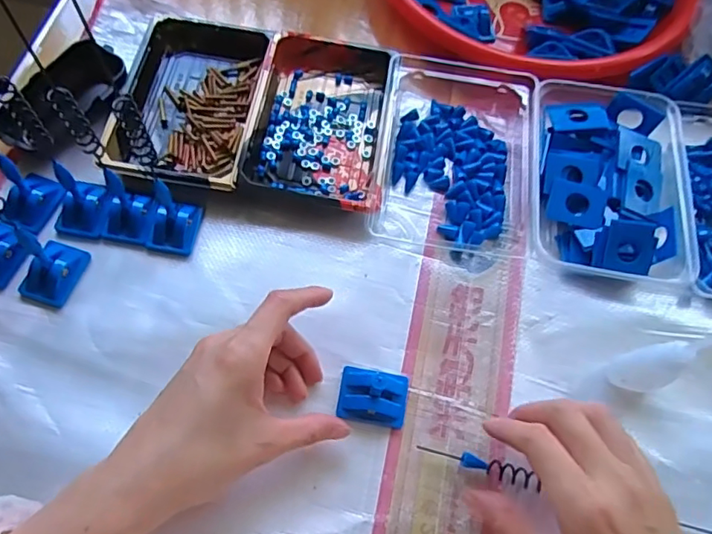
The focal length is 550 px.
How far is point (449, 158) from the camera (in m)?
0.422
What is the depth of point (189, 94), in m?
0.434
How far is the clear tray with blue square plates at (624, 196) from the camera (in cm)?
42.0
